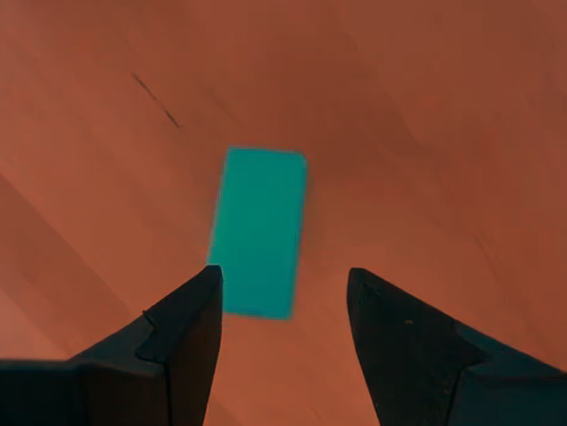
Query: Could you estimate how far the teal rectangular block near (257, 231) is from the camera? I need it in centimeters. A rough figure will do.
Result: About 13 cm.
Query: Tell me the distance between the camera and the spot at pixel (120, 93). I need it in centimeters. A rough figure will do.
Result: About 14 cm.
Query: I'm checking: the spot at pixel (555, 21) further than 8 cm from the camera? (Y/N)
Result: Y.
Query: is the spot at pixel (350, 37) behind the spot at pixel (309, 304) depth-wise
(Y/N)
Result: N.
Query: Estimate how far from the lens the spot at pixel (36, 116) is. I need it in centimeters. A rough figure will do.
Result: About 15 cm.
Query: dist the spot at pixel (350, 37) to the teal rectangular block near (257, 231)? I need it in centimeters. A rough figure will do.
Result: About 7 cm.
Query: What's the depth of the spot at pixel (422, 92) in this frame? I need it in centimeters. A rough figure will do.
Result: About 14 cm.
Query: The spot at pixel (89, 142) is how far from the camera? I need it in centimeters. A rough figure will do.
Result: About 15 cm.
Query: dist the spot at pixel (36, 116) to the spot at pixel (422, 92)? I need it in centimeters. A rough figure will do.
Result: About 15 cm.
